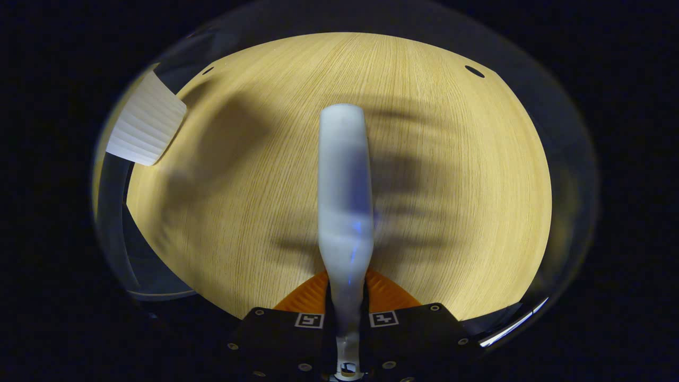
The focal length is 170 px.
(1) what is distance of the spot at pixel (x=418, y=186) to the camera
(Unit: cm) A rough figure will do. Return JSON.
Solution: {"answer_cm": 14}
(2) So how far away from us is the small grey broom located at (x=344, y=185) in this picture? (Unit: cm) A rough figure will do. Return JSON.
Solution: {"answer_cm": 10}
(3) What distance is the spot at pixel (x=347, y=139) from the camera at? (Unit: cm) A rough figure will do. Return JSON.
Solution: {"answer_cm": 11}
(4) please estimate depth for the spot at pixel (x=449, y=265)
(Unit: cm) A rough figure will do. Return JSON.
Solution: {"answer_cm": 12}
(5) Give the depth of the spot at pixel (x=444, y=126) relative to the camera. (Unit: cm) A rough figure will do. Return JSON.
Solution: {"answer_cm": 14}
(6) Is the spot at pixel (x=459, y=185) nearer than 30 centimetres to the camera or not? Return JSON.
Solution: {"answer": true}
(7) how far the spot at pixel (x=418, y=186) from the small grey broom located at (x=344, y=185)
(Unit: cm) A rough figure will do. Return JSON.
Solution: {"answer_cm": 8}
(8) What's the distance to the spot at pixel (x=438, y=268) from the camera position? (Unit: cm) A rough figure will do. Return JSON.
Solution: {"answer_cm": 12}
